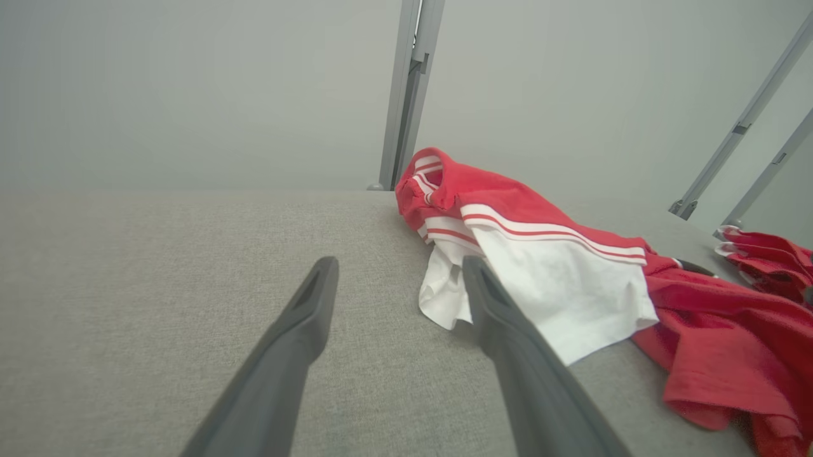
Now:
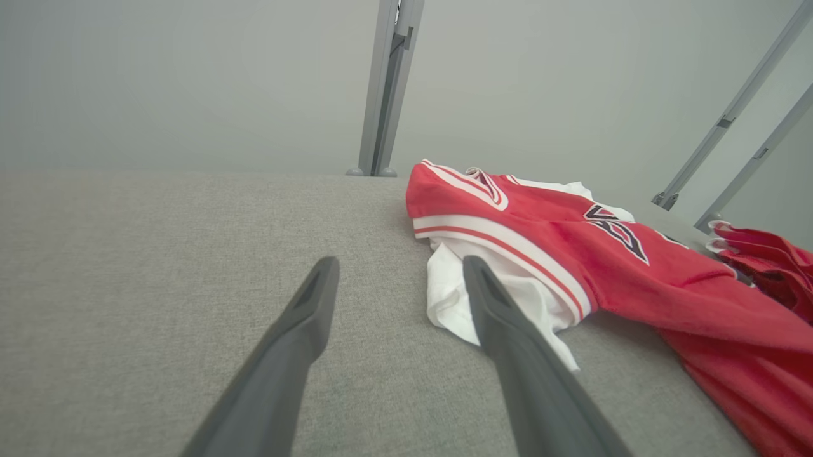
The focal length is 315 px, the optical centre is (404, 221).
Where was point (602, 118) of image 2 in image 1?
[614, 129]
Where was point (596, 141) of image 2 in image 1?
[609, 151]
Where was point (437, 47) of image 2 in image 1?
[451, 70]
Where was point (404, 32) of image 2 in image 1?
[420, 57]
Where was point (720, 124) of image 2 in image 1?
[736, 131]
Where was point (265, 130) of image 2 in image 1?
[294, 151]
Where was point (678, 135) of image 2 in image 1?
[693, 143]
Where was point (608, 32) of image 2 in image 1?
[615, 48]
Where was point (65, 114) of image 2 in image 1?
[118, 140]
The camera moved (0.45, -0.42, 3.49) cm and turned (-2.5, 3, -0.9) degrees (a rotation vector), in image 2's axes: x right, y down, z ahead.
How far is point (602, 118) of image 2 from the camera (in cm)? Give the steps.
Same point in image 1: (614, 129)
Lens distortion: small
Without the rotation = (614, 129) rotated by (2.5, -3, 0.9) degrees = (595, 120)
Parallax in x = 595 - 602 = -7 px, too small to triangulate
Depth by eye ≈ 77.0 cm
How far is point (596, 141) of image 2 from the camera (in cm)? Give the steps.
Same point in image 1: (609, 151)
Lens distortion: small
Without the rotation = (609, 151) rotated by (2.5, -3, 0.9) degrees = (589, 142)
Parallax in x = 589 - 596 = -7 px, too small to triangulate
Depth by eye ≈ 81.1 cm
